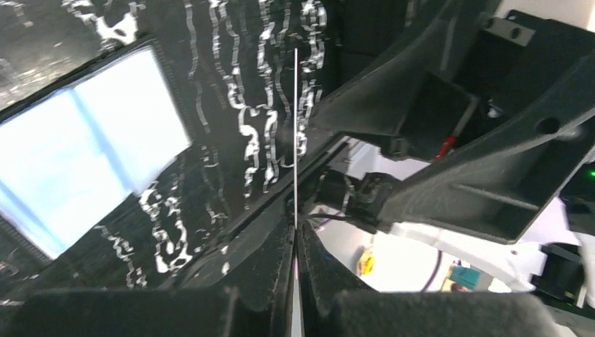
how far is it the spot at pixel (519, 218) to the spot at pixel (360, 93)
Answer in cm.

It comes to 11.6cm.

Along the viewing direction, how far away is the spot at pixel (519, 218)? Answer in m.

Close to 0.181m.

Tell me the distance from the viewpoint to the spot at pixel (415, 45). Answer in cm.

About 22.5cm.

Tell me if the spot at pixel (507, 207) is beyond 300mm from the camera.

No

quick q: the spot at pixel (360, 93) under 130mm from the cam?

No

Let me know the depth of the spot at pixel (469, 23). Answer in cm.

Looks like 22.6cm.

